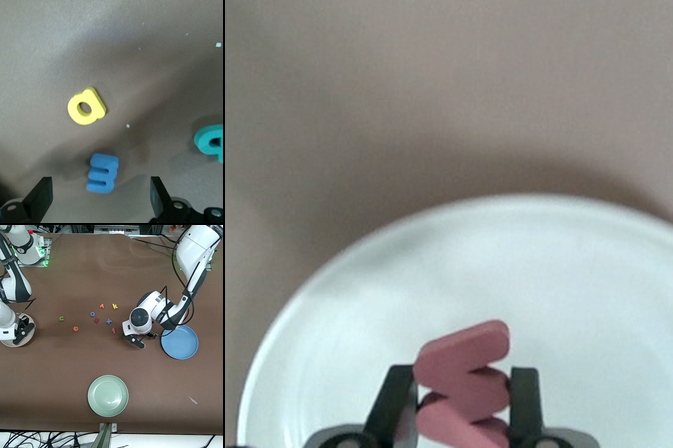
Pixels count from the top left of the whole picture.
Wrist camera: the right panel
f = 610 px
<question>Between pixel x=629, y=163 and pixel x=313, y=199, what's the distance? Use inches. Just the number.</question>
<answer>4.2</answer>
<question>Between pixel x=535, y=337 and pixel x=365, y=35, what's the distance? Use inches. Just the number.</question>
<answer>4.6</answer>
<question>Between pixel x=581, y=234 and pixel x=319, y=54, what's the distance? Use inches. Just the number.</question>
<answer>4.0</answer>
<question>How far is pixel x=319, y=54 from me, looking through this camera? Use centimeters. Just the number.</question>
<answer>19.4</answer>
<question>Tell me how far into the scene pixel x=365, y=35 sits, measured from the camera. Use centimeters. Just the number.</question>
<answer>19.1</answer>
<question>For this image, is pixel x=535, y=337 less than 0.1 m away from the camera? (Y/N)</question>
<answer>N</answer>
